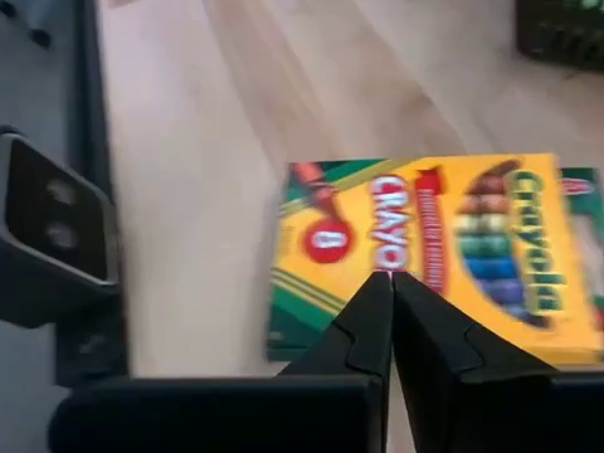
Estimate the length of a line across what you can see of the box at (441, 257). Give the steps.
True size ≈ 9.5 cm
Opposite edges: (276, 254), (579, 260)
Size in pixels = √((579 - 276)² + (260 - 254)²) = 303 px
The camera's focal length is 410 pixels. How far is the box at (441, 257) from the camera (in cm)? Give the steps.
Depth = focal length × true size / size in pixels = 410 × 9.5 / 303 = 12.9 cm
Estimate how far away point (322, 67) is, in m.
0.199
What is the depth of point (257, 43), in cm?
21.5
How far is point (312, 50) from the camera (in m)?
0.207
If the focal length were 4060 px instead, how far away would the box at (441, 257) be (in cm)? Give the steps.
Depth = focal length × true size / size in pixels = 4060 × 9.5 / 303 = 127.3 cm
